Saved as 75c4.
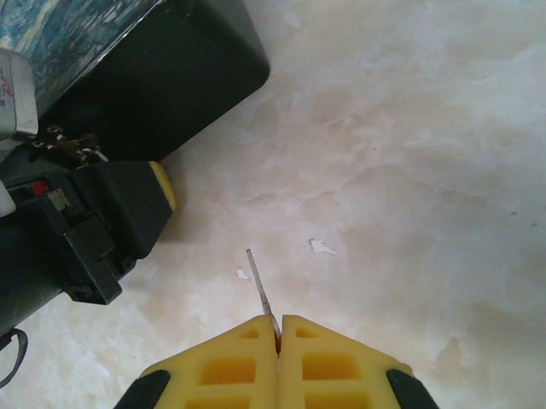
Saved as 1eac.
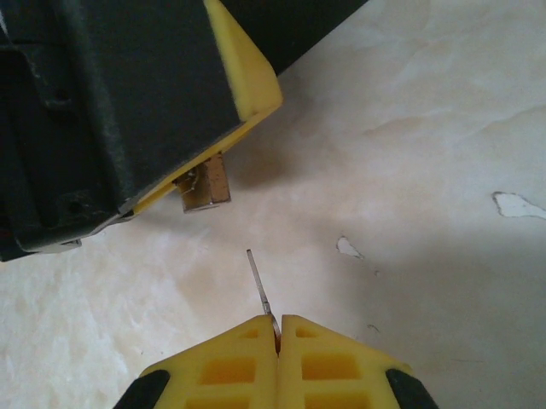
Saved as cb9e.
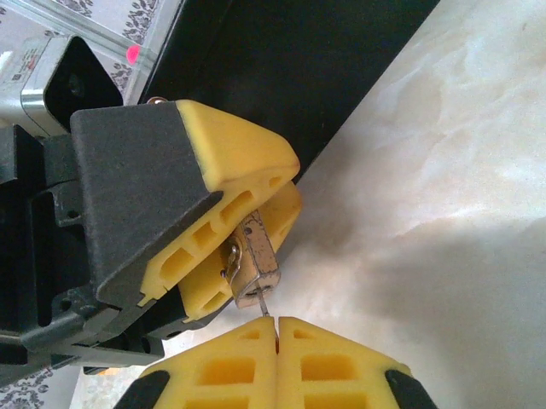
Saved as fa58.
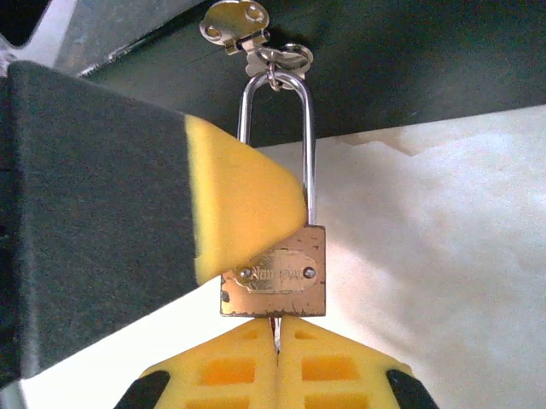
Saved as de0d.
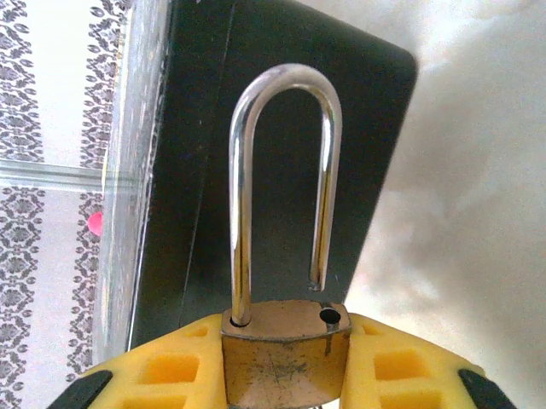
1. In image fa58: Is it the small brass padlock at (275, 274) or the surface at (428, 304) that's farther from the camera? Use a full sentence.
Of the small brass padlock at (275, 274) and the surface at (428, 304), the more distant from the viewpoint is the surface at (428, 304).
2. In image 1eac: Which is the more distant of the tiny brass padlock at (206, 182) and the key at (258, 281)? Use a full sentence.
Given the tiny brass padlock at (206, 182) and the key at (258, 281), the farther one from the lens is the key.
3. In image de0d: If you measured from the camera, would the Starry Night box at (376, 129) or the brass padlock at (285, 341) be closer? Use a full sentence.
Comparing the Starry Night box at (376, 129) and the brass padlock at (285, 341), the smaller distance from the camera belongs to the brass padlock.
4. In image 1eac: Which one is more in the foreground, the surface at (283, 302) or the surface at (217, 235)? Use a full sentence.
Of the surface at (217, 235) and the surface at (283, 302), the one nearer the lens is the surface at (283, 302).
